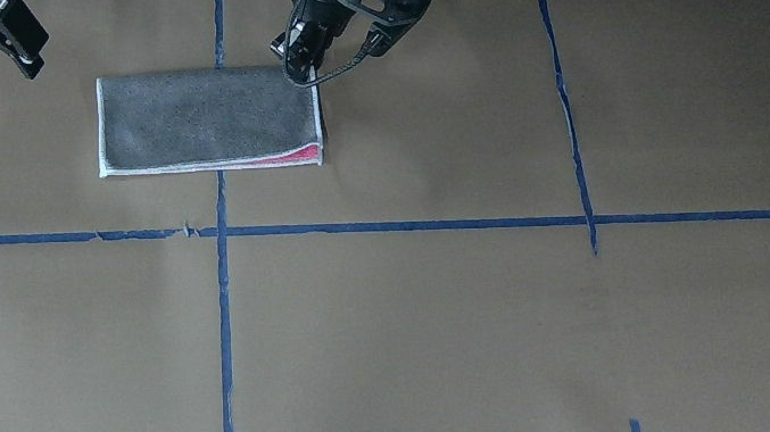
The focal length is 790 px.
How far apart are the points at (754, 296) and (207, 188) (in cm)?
59.2
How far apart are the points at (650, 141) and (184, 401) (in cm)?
59.0
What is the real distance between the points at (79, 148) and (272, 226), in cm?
23.1
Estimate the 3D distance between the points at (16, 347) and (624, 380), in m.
0.61
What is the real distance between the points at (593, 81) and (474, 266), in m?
0.28
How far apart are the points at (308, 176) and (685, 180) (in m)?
0.42
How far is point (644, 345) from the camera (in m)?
0.81
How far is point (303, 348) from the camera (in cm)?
78.5
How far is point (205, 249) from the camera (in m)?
0.82
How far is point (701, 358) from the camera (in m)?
0.80
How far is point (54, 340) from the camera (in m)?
0.78
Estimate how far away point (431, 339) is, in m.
0.80
